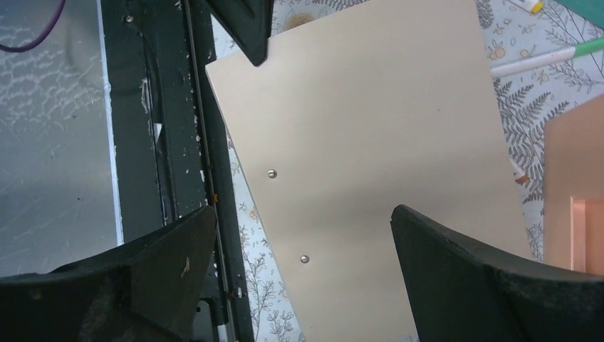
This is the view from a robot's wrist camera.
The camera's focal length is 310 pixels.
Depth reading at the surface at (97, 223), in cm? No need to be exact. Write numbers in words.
Forty centimetres
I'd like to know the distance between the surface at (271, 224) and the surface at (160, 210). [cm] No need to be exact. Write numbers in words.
Eighteen centimetres
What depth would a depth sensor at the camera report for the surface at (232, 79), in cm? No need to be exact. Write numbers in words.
Twenty-six centimetres
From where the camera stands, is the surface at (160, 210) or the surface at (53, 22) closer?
The surface at (160, 210)
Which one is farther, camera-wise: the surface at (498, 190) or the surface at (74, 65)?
The surface at (74, 65)
